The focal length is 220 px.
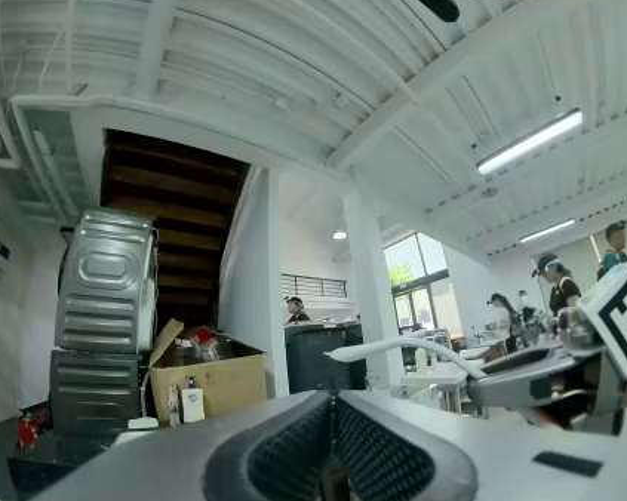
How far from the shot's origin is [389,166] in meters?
2.361

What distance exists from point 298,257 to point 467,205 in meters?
2.920

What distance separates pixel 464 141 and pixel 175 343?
301.7cm

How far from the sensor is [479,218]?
11.104ft

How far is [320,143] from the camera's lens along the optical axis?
2064 mm

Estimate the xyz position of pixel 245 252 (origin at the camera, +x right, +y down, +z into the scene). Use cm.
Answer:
(-65.3, 1.5, 210.4)

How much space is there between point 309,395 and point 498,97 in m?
2.555

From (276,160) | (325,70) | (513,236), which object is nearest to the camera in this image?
(325,70)

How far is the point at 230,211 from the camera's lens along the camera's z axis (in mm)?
2212

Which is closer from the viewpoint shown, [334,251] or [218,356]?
[218,356]

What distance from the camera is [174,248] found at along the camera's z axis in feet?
7.299

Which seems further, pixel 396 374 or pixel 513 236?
pixel 513 236

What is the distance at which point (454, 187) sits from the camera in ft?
8.635

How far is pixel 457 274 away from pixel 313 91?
4.966m

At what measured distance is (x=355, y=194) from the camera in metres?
2.220

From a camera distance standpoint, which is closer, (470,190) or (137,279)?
(137,279)

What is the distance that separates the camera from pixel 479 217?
333.5 centimetres

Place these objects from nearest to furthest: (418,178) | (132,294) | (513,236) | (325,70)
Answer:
(132,294)
(325,70)
(418,178)
(513,236)

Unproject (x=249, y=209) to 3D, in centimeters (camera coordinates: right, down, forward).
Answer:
(-64.1, -41.7, 222.2)

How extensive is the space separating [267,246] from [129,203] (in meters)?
1.432

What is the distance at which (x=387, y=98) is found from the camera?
1.623 m

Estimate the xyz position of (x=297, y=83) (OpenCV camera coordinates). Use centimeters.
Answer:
(-13.3, -125.7, 150.2)

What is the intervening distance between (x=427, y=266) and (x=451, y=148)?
315.2cm
